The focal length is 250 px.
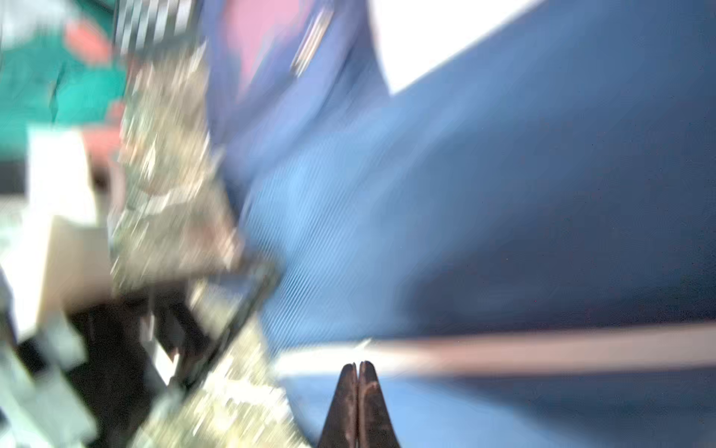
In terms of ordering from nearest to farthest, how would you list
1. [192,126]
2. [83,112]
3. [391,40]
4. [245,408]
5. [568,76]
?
[568,76] → [391,40] → [245,408] → [192,126] → [83,112]

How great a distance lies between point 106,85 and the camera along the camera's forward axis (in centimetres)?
46.2

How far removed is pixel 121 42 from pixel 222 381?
19.11 inches

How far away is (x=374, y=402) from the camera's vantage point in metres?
0.070

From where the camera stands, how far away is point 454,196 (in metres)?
0.108

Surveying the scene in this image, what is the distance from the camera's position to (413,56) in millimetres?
109

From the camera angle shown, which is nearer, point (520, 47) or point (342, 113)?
point (520, 47)

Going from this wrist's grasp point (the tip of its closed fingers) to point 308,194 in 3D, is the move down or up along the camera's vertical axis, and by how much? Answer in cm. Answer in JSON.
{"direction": "up", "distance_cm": 6.9}

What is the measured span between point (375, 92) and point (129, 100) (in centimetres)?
57.0

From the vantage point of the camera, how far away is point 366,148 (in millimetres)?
121

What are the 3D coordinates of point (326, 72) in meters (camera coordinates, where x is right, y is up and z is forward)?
(-0.014, 0.076, 0.129)

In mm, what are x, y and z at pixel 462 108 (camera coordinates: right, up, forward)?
(44, 46, 103)

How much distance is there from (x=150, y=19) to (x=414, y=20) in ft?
1.401

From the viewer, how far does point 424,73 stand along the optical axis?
10.8 cm

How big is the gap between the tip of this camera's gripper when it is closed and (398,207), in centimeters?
6.8

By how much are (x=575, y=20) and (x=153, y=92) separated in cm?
54.4

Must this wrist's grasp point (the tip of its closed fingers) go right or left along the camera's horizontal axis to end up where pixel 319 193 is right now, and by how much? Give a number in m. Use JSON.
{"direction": "left", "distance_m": 0.019}

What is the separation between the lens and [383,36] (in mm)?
115

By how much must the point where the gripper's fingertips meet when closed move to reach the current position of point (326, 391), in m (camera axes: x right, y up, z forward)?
(-0.019, -0.049, 0.071)

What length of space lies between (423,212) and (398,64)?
0.063 metres

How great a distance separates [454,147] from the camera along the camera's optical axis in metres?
0.106

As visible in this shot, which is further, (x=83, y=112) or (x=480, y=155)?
(x=83, y=112)

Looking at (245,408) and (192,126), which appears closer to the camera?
(245,408)

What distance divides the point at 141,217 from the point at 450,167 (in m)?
0.484

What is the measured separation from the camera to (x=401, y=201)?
117mm

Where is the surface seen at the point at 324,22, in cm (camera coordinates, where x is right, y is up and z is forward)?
(-1.6, 10.2, 13.2)

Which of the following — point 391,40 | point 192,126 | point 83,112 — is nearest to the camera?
point 391,40
